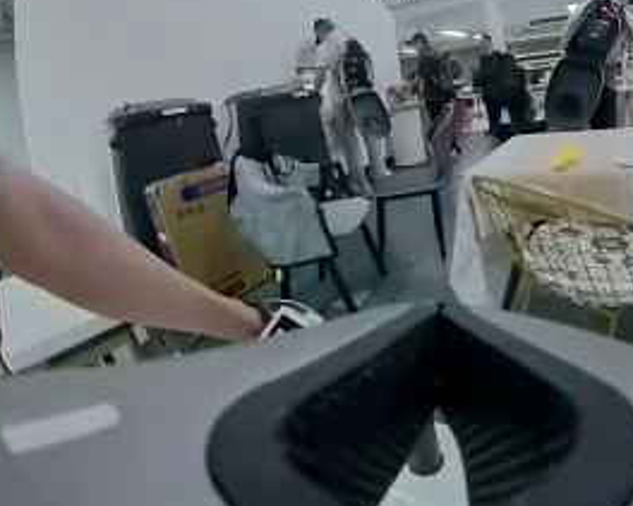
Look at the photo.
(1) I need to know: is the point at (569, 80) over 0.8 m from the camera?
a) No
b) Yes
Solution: b)
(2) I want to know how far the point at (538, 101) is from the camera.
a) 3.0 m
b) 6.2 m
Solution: a)
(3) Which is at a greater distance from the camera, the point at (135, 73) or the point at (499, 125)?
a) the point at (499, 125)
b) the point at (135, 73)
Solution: a)
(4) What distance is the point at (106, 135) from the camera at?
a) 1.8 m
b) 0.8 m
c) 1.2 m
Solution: a)
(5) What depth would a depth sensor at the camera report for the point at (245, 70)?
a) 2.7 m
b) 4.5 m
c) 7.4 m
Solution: a)
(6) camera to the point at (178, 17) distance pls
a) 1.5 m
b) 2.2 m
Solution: b)
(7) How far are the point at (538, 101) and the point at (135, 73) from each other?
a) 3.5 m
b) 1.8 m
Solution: a)
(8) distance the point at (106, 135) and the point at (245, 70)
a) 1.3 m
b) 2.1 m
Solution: a)
